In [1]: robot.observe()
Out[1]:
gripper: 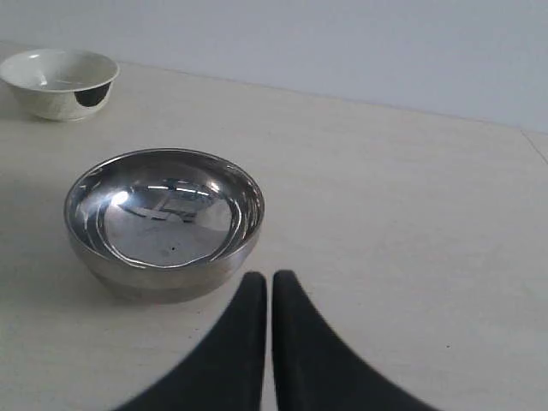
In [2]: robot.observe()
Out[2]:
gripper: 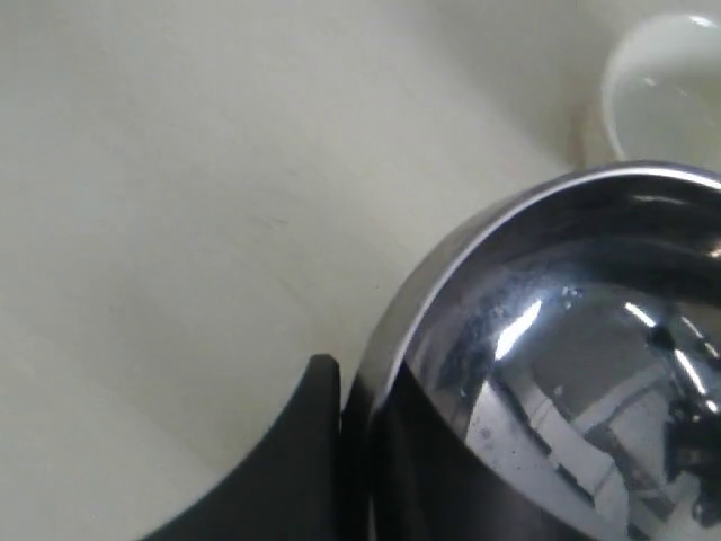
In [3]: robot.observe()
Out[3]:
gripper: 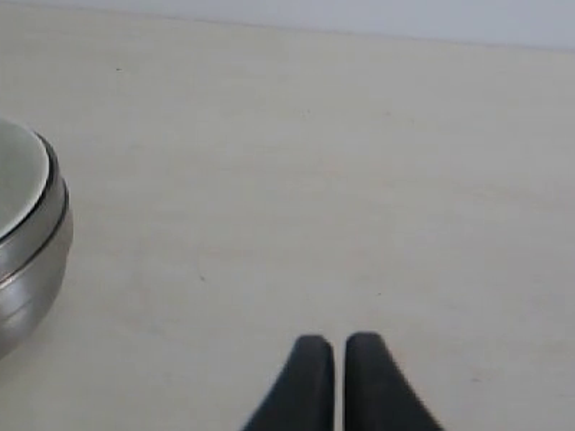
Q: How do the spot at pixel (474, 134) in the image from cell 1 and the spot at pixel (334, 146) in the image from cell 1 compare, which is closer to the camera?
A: the spot at pixel (334, 146) in the image from cell 1
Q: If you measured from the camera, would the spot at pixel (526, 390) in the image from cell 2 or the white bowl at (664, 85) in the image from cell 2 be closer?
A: the spot at pixel (526, 390) in the image from cell 2
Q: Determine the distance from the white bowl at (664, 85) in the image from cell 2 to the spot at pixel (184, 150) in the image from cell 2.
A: 29.7 cm
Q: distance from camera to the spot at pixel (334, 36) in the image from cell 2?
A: 31.3 cm
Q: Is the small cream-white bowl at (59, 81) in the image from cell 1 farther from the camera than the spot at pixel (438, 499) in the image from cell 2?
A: yes
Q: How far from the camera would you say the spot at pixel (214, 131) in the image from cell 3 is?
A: 51.5 cm
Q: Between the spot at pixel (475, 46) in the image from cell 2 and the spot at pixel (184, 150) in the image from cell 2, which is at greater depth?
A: the spot at pixel (475, 46) in the image from cell 2
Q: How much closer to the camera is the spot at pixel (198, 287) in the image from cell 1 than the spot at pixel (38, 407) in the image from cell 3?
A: 4.8 cm
